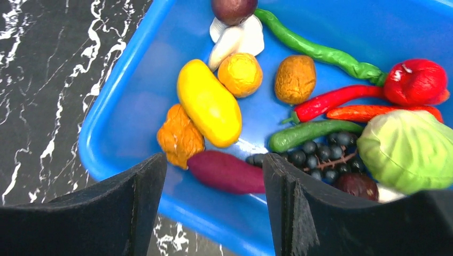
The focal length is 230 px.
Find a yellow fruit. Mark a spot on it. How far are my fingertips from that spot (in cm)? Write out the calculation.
Where the fingertips would meet: at (213, 157), depth: about 14.9 cm
Yellow fruit: at (240, 74), depth: about 28.5 cm
Forward = object depth - fingertip depth = 28.5 - 14.9 = 13.6 cm
Right of the fingertips: about 2.5 cm
Down from the fingertips: about -8.5 cm
Total distance = sqrt(forward^2 + right^2 + down^2) = sqrt(13.6^2 + 2.5^2 + (-8.5)^2) = 16.2 cm
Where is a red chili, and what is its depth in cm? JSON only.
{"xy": [318, 105], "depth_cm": 30.5}
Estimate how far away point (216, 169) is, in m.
0.275
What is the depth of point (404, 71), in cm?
27.9
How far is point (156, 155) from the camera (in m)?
0.134
